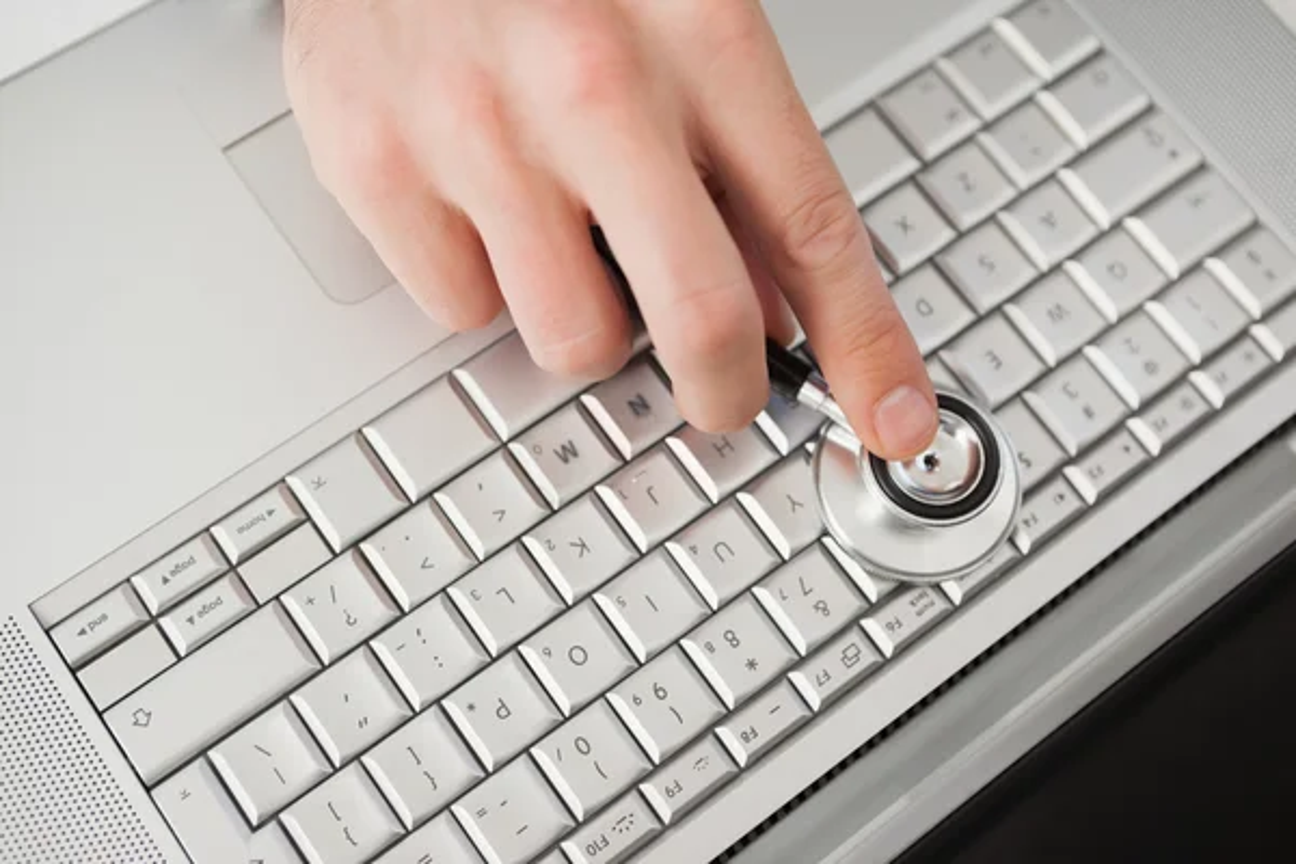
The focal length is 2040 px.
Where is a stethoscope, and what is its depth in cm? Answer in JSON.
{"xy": [912, 491], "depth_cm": 43.7}
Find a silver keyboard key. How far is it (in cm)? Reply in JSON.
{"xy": [210, 694], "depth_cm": 41.5}
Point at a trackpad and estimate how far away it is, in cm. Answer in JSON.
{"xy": [307, 212], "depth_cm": 45.0}
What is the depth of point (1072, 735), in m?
0.442
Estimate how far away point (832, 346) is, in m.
0.422
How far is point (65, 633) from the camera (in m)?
0.418
